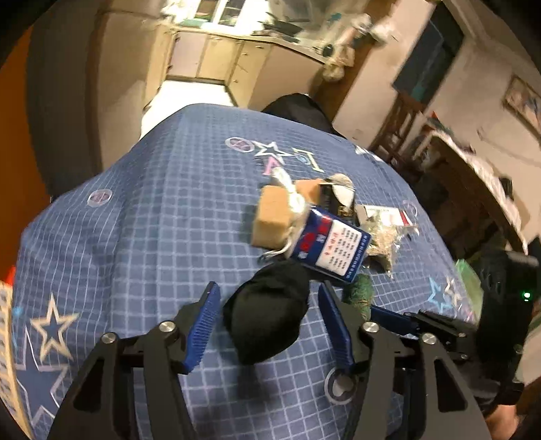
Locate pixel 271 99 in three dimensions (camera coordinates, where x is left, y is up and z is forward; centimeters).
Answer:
(-0.7, 94.2, 146.1)

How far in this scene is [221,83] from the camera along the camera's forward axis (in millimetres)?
2428

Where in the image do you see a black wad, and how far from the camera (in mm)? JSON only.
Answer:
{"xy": [267, 316], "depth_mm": 127}

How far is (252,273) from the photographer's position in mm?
181

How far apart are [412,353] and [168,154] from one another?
0.31 metres

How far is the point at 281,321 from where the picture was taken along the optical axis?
12.6cm

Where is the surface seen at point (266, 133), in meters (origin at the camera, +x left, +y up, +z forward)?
(0.007, 0.168, 0.385)

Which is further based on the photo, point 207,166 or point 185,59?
point 185,59

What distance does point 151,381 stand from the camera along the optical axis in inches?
1.77

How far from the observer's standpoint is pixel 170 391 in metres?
0.04

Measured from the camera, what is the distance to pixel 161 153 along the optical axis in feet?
0.83

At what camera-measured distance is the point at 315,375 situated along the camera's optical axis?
5.34 inches

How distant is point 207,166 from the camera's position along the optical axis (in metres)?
0.26

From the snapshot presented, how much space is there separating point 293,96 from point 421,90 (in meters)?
1.35

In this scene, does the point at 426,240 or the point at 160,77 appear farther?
the point at 160,77

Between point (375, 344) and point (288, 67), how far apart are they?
5.550 ft

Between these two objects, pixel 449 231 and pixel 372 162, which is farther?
pixel 449 231

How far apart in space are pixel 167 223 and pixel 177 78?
116.72 inches
